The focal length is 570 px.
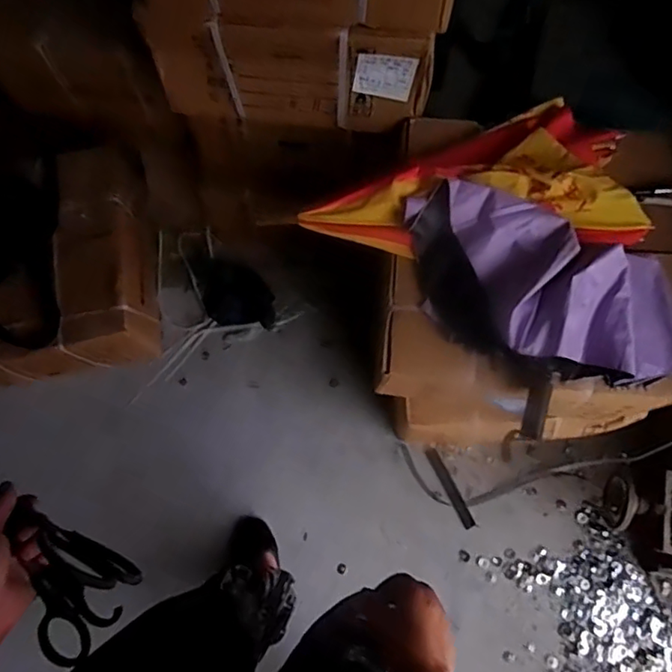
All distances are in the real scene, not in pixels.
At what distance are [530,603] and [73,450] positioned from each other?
44.55 inches

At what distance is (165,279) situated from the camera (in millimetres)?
1589

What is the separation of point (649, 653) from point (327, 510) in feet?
2.506

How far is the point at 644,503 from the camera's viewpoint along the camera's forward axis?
46.49 inches

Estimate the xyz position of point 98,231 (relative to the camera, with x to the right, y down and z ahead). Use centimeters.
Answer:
(-54.4, -24.0, 126.9)

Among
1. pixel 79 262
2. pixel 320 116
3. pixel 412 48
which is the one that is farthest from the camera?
pixel 79 262

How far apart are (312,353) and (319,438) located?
21.8cm

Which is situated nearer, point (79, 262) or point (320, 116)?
point (320, 116)

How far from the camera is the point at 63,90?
1339 millimetres

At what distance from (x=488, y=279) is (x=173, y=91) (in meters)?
0.682

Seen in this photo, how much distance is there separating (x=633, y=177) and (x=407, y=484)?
0.807 m

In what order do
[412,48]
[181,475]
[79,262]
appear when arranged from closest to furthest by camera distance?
[412,48] < [79,262] < [181,475]

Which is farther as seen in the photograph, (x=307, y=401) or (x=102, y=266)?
(x=307, y=401)

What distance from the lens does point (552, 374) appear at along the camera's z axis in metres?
0.928

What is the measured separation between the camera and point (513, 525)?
137.3 centimetres

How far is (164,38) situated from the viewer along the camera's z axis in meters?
0.944

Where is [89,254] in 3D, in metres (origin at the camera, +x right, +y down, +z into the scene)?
(-0.559, -0.184, 1.255)

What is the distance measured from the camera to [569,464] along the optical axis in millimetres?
1419

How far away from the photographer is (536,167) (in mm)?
947

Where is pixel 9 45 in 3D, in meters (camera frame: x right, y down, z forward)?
(-0.753, -0.669, 1.259)

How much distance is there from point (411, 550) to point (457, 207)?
2.665 ft

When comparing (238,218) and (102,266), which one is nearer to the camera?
(102,266)

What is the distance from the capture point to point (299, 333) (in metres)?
1.493
